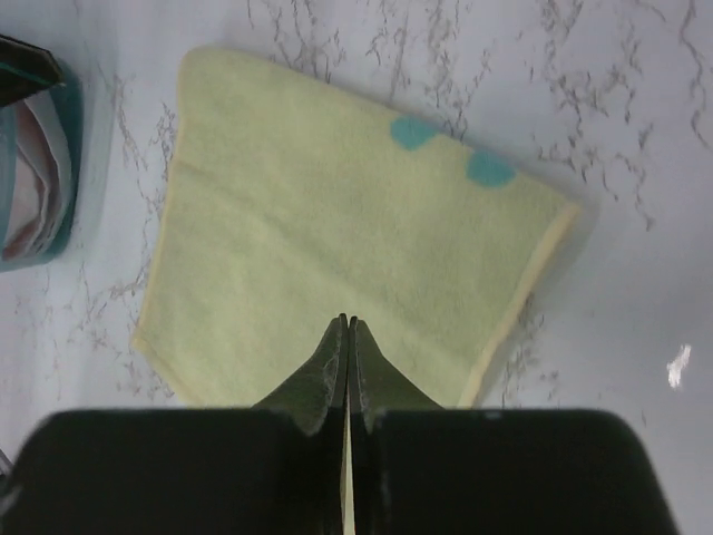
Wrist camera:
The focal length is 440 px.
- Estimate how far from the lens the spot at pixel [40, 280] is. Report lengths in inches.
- around 18.0 in
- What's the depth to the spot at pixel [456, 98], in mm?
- around 206 mm
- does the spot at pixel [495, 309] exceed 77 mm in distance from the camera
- yep
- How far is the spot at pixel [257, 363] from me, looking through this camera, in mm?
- around 285 mm
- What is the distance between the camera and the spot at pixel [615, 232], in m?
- around 0.174 m
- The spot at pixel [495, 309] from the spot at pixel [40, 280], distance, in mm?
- around 476 mm
